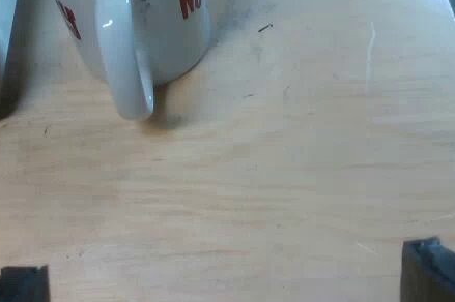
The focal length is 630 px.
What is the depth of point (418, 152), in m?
0.32
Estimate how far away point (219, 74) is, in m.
0.36
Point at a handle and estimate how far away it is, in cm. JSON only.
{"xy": [124, 63], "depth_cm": 29.1}
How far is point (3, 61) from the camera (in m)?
0.35
